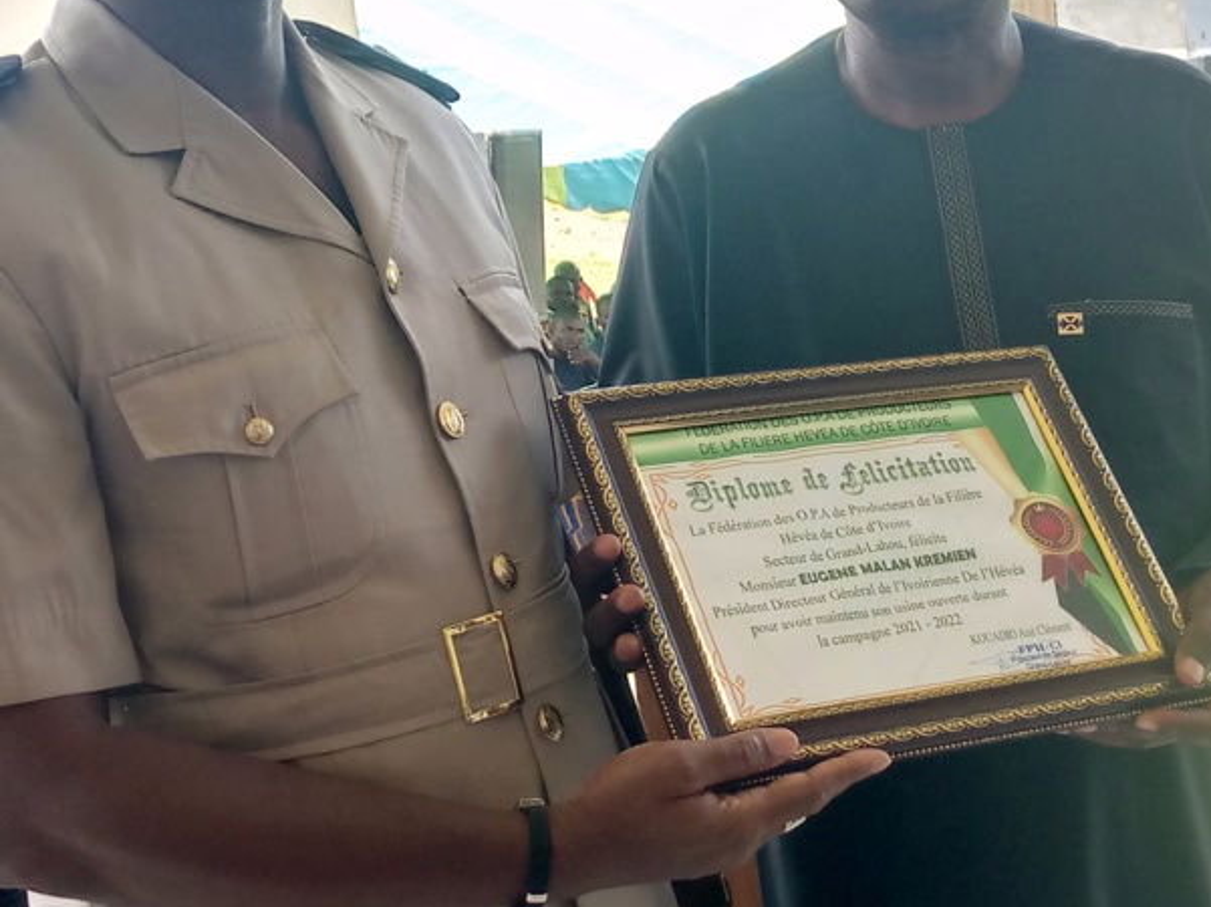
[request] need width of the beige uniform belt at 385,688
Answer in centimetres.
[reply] 4.5 centimetres
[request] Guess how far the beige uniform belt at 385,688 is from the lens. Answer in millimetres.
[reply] 1509 millimetres
